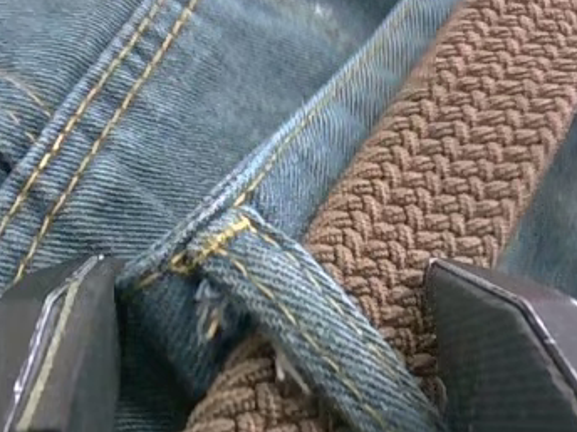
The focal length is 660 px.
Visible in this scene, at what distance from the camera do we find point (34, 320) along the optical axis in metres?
0.07

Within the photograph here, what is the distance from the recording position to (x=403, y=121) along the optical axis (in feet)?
0.37

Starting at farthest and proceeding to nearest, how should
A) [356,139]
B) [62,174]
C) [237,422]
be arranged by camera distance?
1. [356,139]
2. [62,174]
3. [237,422]

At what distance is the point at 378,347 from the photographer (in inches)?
3.29

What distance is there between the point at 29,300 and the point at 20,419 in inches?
0.63

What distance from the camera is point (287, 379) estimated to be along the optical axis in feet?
0.26

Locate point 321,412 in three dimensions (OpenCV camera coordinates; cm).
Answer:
(0.4, 2.4, 7.8)

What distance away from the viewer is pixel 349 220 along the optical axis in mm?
99

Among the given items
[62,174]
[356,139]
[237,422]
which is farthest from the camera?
[356,139]

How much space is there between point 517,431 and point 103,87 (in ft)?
0.27

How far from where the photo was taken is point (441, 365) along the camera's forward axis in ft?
0.29

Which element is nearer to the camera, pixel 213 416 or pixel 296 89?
pixel 213 416

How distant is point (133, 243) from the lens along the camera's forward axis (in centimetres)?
10.0

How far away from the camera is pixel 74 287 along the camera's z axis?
0.07 m

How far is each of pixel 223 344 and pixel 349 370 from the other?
2.3cm

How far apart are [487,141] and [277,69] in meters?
0.04

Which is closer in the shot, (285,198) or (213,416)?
(213,416)

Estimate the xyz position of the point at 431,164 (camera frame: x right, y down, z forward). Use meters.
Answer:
(0.023, -0.008, 0.109)

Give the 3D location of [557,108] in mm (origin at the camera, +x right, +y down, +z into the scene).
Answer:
(48, -19, 124)

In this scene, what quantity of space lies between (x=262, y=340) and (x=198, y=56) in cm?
6.2

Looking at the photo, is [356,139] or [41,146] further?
[356,139]

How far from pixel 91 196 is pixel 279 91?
0.05 metres

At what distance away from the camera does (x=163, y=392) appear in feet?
0.31
